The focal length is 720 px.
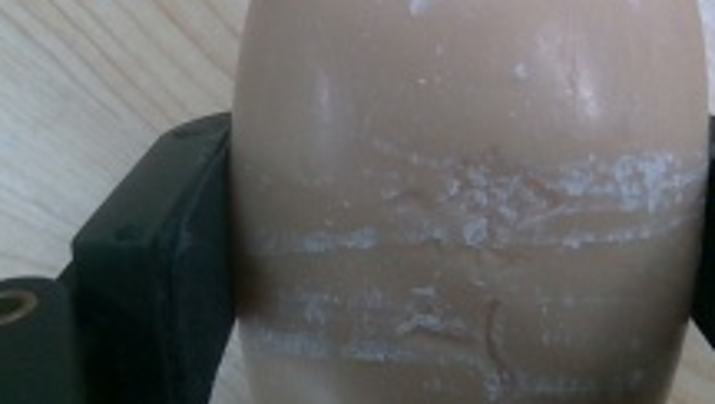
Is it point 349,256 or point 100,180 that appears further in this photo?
point 100,180

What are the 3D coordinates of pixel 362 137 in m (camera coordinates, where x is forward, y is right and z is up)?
(0.076, 0.001, 0.007)

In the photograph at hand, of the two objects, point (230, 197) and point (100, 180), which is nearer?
point (230, 197)

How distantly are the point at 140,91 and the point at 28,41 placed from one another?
2.5cm

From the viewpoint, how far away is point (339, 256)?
81 mm

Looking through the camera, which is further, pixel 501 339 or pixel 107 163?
pixel 107 163

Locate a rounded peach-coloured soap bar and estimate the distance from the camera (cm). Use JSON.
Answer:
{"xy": [468, 180], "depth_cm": 7.5}

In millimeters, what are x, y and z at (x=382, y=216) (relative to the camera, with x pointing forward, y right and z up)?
(78, 3, -2)

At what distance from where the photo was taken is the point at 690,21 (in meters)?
0.08

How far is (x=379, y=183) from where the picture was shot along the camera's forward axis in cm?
7.7

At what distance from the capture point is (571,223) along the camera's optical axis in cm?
7.6

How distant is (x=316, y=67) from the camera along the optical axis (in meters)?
0.08

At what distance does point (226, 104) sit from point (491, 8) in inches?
3.43

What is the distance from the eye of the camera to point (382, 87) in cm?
7.5

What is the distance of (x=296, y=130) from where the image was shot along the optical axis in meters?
0.08

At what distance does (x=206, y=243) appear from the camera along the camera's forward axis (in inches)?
3.22

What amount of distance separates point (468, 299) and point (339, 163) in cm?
2.0

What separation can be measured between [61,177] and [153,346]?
9.6cm
